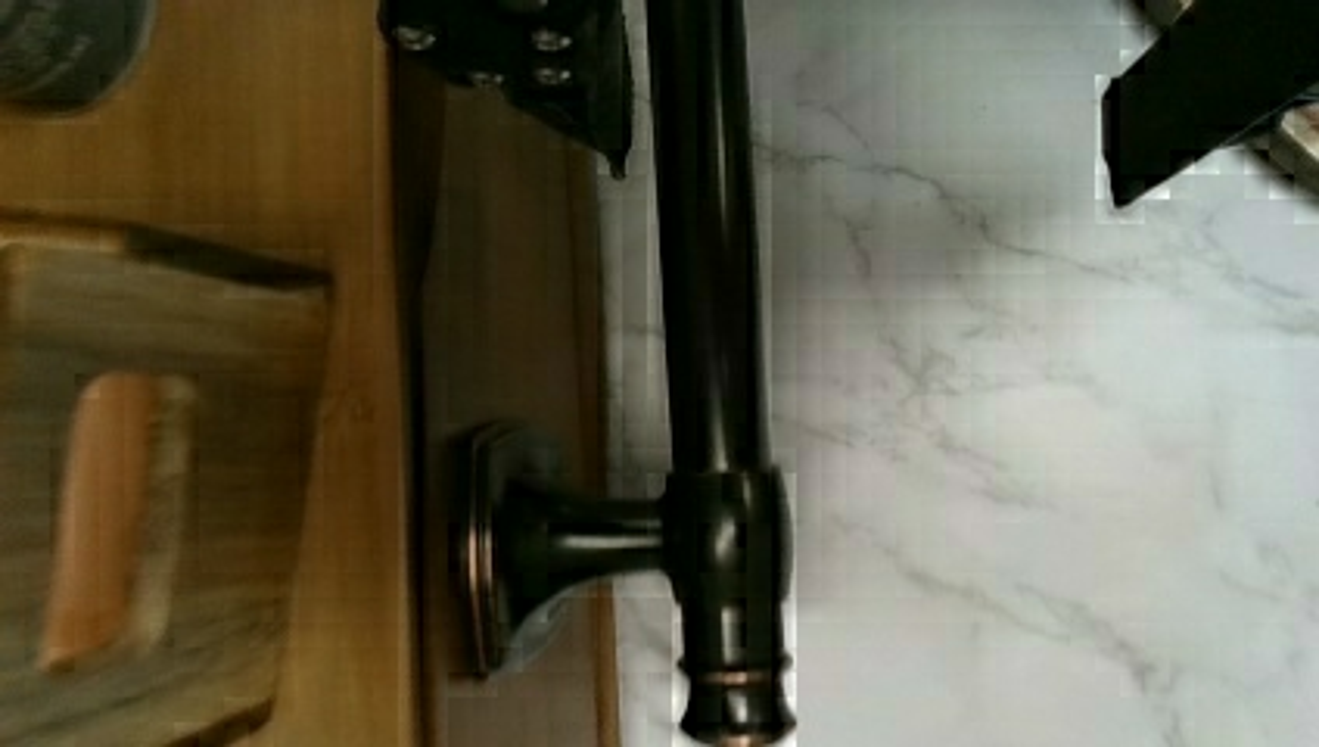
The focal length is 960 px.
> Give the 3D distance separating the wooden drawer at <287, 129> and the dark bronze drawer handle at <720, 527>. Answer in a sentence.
The vector from the wooden drawer at <287, 129> to the dark bronze drawer handle at <720, 527> has a length of 112 mm.
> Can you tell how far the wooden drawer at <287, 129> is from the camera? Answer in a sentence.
The range from the camera to the wooden drawer at <287, 129> is 174 mm.
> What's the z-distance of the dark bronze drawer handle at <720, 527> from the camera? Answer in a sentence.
The distance between the lens and the dark bronze drawer handle at <720, 527> is 195 mm.
